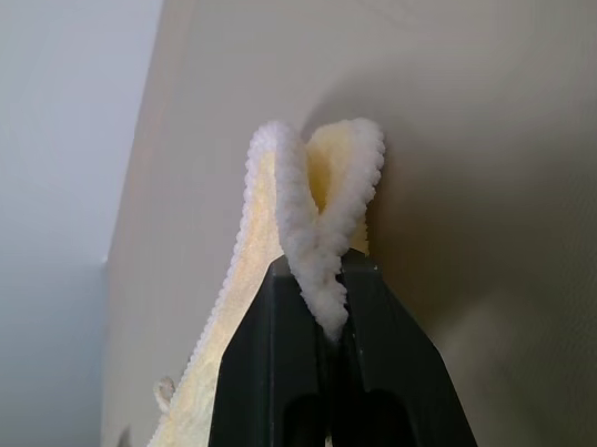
Could you estimate how far the doubled white hem at (311, 200) is from the camera?
=> roughly 91 mm
Estimate how far from the lens pixel (287, 290) is.
=> roughly 69 mm
Estimate, in the real 3D scene, the distance from the doubled white hem at (311, 200) to pixel (287, 290).
=> roughly 27 mm
distance from camera to pixel (238, 361)?
=> roughly 63 mm
